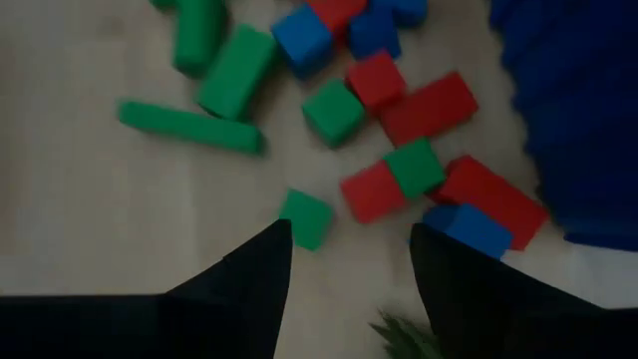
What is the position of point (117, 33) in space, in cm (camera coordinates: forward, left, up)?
(24.4, 15.5, 11.2)

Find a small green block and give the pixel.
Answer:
[304, 218]

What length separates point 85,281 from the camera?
0.723ft

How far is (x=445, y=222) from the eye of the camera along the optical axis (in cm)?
18.0

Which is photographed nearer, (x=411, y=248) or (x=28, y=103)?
(x=411, y=248)

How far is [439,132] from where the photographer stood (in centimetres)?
22.3

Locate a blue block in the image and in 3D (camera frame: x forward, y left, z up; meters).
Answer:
(478, 231), at (0.170, -0.083, -0.027)

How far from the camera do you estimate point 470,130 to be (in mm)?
230

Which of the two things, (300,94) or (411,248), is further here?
(300,94)

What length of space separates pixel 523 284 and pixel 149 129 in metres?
0.217

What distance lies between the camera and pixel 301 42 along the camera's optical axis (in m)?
0.212

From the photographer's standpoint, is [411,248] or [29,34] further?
[29,34]

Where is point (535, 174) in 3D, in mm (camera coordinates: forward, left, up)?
(226, -151, 5)

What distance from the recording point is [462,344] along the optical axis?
7.5cm

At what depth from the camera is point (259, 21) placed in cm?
24.3

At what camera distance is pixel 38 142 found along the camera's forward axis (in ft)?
0.766

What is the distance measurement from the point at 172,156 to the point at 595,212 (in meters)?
0.263

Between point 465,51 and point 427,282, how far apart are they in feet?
0.675

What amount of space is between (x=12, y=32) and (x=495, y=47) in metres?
0.365
